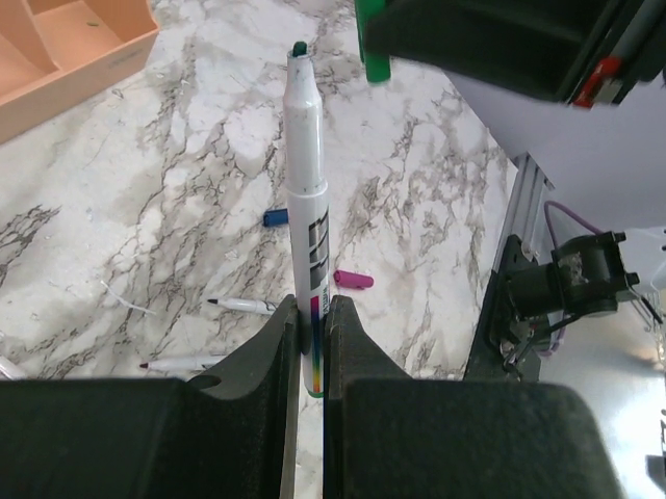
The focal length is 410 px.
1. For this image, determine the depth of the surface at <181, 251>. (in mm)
Roughly 291 mm.
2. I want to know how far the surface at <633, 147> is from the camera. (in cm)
Looks like 64.1 cm.
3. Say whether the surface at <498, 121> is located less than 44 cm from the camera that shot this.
Nope
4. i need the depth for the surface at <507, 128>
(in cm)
It's roughly 69.4 cm from the lens.
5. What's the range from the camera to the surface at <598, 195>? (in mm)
Roughly 720 mm.
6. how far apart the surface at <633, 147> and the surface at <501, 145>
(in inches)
~7.8 in
